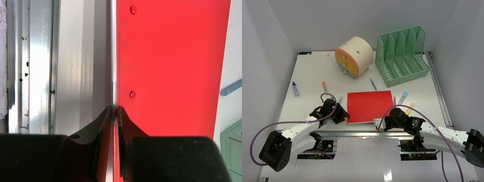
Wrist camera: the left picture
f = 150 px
| range the red folder at (170, 56) to pixel (115, 41) | 8.4 centimetres |
| range pixel (234, 32) to pixel (153, 36) | 21.4 centimetres |
| range pixel (6, 121) to pixel (201, 91) | 26.1 centimetres |
